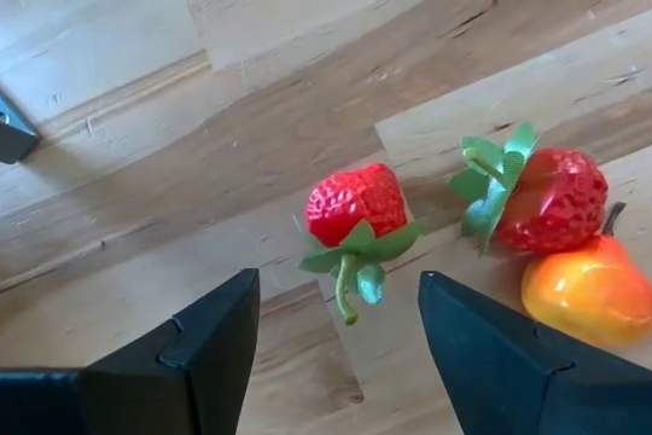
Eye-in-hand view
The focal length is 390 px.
The side of the gripper that the orange-yellow fruit is on is the right.
The red strawberry is located 2.4 cm from the end effector's fingertips.
